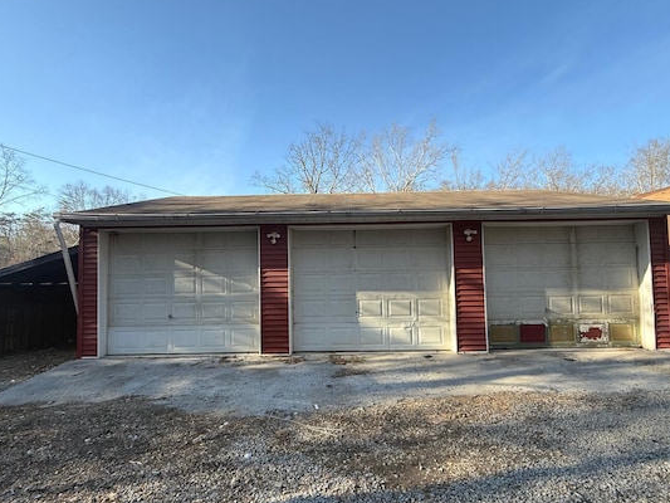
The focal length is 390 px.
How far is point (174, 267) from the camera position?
7101mm

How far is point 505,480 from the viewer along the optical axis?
103 inches

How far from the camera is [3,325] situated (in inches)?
317

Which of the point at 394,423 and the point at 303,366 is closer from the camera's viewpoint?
the point at 394,423

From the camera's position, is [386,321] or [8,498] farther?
[386,321]

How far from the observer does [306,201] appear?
8.25 meters

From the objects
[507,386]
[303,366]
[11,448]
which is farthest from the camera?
[303,366]

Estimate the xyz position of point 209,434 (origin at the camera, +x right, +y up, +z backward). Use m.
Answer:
(-1.18, -1.73, -3.58)

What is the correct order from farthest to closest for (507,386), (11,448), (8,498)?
(507,386)
(11,448)
(8,498)

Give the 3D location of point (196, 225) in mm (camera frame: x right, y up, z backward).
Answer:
(-2449, 446, -6871)

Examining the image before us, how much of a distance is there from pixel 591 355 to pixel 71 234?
3295 cm

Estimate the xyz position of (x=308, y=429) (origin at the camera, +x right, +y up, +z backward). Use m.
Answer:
(-0.25, -1.71, -3.66)

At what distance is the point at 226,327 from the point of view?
6992 millimetres

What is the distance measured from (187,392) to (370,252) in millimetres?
3821

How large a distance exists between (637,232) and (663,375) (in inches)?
113

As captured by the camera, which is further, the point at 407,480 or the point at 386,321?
the point at 386,321

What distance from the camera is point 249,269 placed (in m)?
7.10

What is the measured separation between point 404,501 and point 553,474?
115 cm

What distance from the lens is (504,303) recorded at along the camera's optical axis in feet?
23.1

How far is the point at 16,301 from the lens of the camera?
8.41m

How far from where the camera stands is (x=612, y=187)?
1000 inches

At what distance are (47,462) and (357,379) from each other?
3.49 m

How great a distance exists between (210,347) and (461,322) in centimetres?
451
